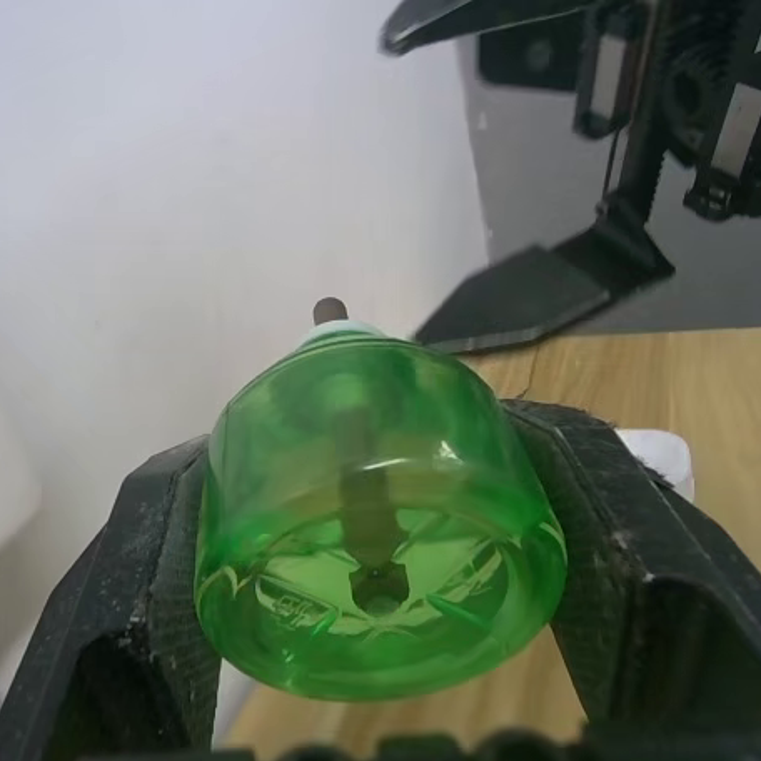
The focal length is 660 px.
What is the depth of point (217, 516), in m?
0.07
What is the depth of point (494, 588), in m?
0.08
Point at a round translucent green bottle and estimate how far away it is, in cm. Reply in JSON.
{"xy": [381, 546], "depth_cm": 7.4}
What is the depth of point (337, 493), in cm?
6.9
